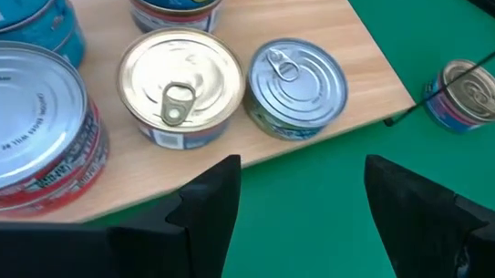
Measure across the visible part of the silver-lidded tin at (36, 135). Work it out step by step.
True size ≈ 8.3 cm
Edge pixels: (36, 46), (36, 197)
Size in pixels = 197 - 46 = 151 px
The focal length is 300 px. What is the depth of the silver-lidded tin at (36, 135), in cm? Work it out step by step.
Distance = focal length * true size / size in pixels = 300 * 8.3 / 151 = 16.5 cm
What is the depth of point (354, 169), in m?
0.31
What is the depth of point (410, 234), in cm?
7.7
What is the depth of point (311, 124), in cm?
23.1
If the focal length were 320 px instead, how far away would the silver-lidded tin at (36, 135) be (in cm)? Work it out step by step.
Distance = focal length * true size / size in pixels = 320 * 8.3 / 151 = 17.6 cm
